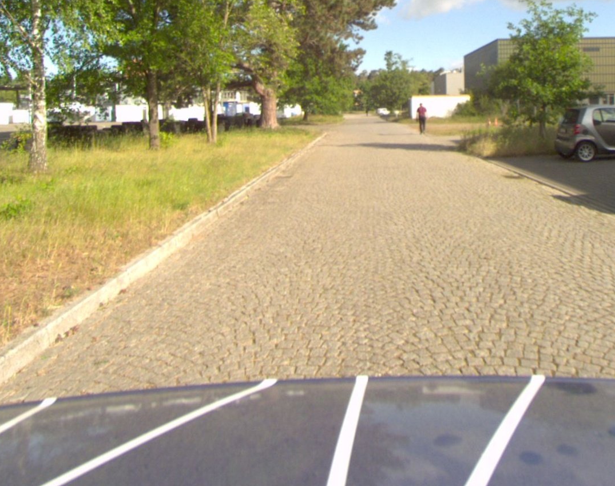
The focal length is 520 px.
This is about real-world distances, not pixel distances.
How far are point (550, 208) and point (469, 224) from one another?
2.12m

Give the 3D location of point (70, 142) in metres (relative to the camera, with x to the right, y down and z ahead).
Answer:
(-7.55, -3.32, 17.48)

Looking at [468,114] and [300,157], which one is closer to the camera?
[300,157]

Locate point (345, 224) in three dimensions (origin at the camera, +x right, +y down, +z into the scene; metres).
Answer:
(0.60, -0.28, 7.69)

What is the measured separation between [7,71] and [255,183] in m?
6.33

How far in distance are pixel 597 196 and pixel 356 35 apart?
22.5m

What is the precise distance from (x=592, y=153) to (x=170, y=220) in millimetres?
11353

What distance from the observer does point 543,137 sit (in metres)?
17.2

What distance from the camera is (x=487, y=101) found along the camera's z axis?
50390 millimetres

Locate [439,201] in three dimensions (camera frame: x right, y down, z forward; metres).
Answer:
(2.40, -0.74, 9.18)

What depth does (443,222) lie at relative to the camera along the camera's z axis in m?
7.51

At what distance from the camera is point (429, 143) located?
74.3 feet

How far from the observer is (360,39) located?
2878 centimetres

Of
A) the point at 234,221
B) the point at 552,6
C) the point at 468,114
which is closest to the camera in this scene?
the point at 234,221

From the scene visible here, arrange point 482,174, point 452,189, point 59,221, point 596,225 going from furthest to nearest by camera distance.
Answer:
point 482,174 → point 452,189 → point 596,225 → point 59,221

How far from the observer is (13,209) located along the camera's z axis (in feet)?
24.5

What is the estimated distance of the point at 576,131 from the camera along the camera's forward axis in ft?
43.5

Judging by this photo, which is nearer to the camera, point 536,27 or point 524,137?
point 536,27

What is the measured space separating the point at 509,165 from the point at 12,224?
12447 mm

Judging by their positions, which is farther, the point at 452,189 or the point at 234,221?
the point at 452,189

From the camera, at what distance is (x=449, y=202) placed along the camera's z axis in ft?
29.9

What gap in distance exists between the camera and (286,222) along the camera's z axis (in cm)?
811

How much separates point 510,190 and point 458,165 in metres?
4.64
